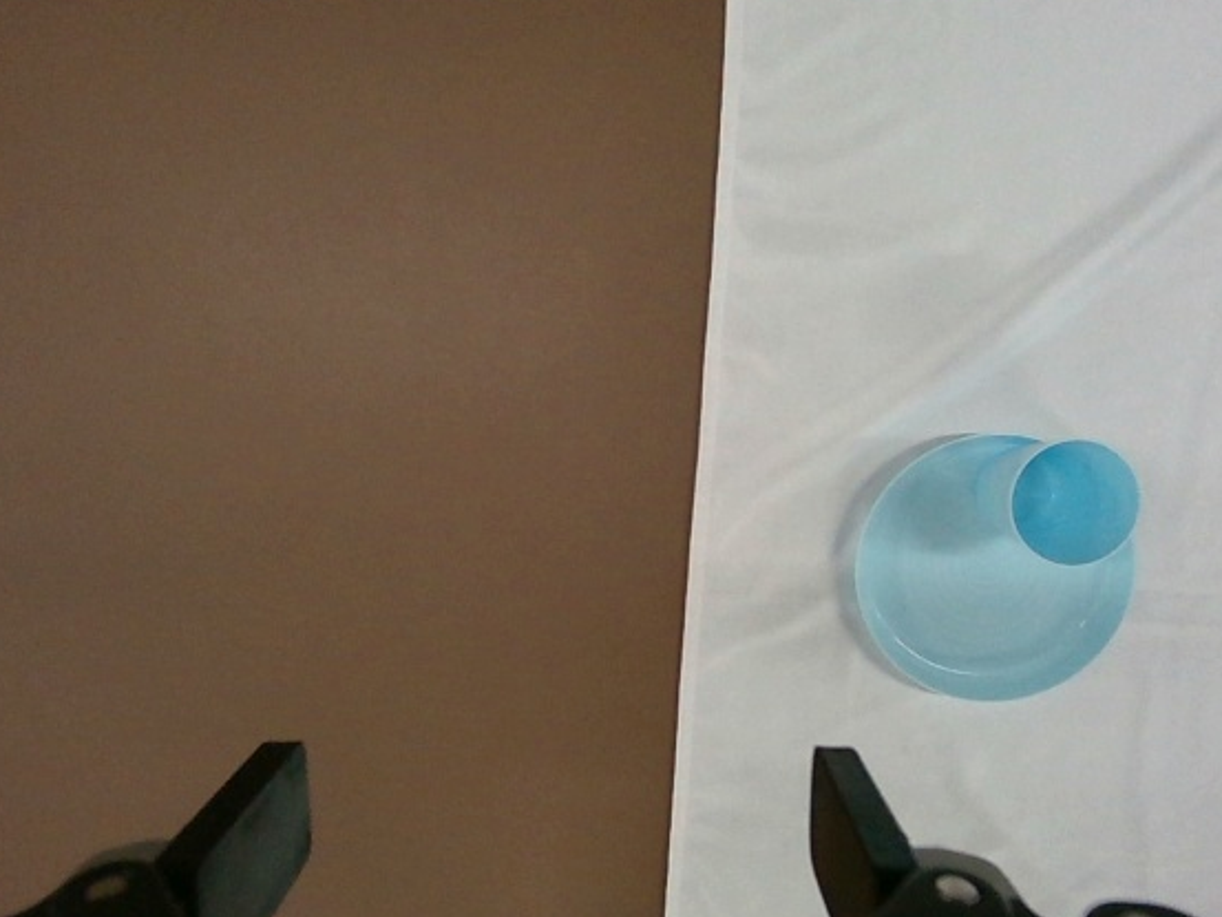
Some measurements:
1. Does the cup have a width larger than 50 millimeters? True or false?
True
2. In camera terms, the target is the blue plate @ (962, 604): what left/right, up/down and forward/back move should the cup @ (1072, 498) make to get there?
Left: 53 millimeters, down: 74 millimeters and forward: 44 millimeters
